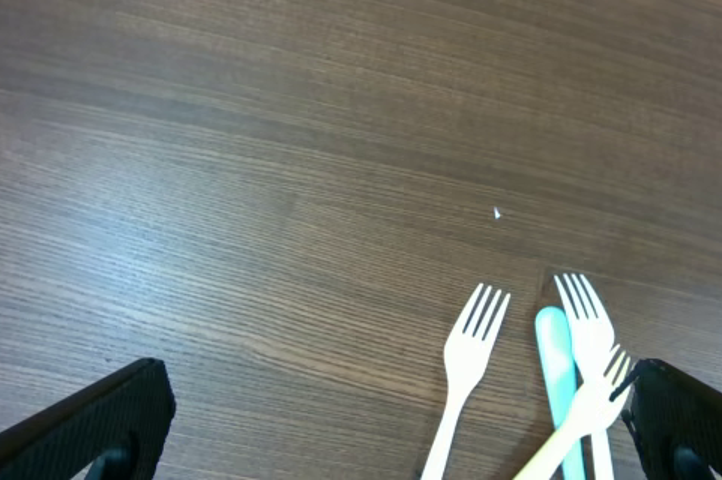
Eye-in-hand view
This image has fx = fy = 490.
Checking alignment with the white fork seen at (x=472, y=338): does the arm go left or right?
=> Right, no doubt.
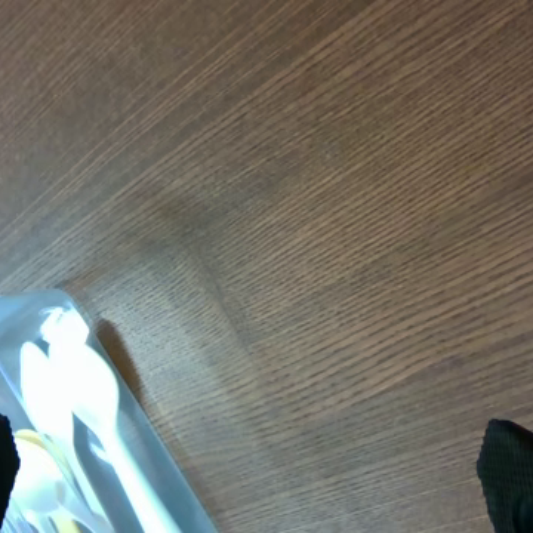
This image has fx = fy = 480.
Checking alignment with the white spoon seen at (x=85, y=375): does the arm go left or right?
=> Left, no doubt.
